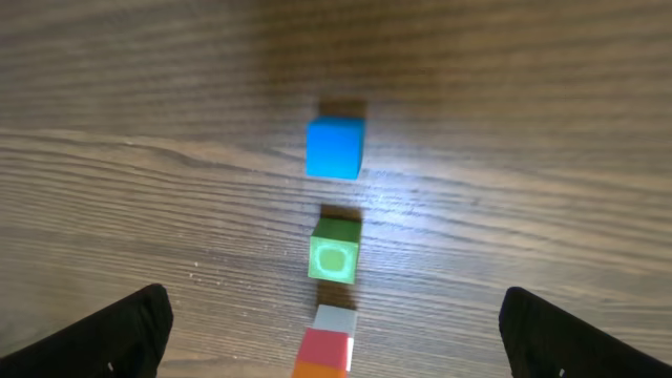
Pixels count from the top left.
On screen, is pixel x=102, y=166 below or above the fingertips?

above

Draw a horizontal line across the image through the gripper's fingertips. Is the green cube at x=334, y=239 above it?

yes

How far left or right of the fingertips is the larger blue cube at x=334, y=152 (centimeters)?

0.2 left

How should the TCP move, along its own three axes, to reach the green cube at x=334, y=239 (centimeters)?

0.2 left, 3.7 down and 7.9 forward

